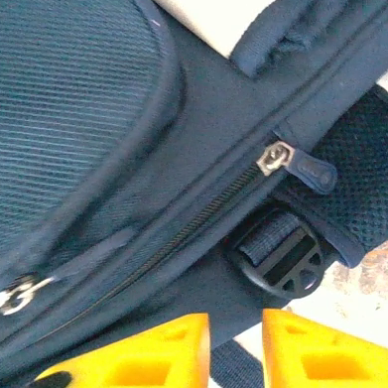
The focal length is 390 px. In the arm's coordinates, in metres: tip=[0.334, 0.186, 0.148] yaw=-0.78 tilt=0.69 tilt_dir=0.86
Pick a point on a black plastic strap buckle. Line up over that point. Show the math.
Black plastic strap buckle: at (280, 265)
Going straight down, the gripper lands at: (246, 309)
Offset right in the image ~ 0.014 m
Offset up in the image ~ 0.018 m
Image right, in the arm's axes = (cos(yaw), sin(yaw)) = (cos(-0.78), sin(-0.78)) = (0.711, -0.703)
Image up, in the arm's axes = (-sin(yaw), cos(yaw)) = (0.703, 0.711)
Move = offset right * image right + offset up * image up = 0.014 * (0.711, -0.703) + 0.018 * (0.703, 0.711) = (0.023, 0.003) m
Goal = tip + move = (0.334, 0.186) + (0.023, 0.003) = (0.357, 0.189) m
Distance to move = sqrt(0.023**2 + 0.003**2) = 0.023 m
Lined up to begin with (within 0.02 m)? 0.023 >= 0.02, so no
